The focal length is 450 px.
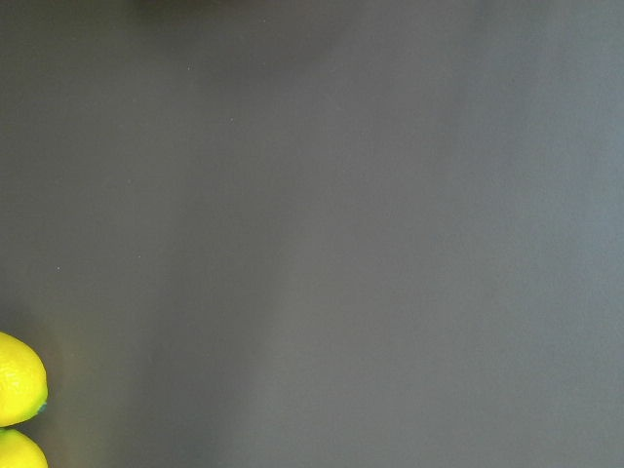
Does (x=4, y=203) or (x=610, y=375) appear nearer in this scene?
(x=610, y=375)

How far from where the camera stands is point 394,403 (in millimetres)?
360

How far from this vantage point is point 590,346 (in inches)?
13.95

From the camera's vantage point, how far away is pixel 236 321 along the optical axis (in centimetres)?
37.0

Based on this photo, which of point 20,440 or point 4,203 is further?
point 4,203

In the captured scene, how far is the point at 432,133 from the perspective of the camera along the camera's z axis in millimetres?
369

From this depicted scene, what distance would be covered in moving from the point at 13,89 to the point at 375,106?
314 millimetres

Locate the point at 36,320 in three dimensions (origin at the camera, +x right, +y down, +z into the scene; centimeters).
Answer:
(-23.3, 7.4, 37.9)

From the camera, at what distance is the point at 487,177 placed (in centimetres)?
36.5

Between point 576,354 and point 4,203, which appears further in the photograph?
point 4,203

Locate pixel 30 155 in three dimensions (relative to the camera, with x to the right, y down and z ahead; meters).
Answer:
(-0.242, -0.066, 0.386)

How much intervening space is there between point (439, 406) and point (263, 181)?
22.9cm

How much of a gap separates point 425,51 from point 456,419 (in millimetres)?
299

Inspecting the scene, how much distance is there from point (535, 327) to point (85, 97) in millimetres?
419

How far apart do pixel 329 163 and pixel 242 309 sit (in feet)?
0.46

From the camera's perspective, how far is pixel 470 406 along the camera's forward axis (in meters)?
0.36

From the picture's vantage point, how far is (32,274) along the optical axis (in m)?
0.38

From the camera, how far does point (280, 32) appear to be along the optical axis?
0.38 m

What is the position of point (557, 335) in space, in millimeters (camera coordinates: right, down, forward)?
(193, 82, 356)

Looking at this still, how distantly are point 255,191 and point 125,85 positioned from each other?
0.15 m

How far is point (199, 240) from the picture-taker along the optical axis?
375 mm
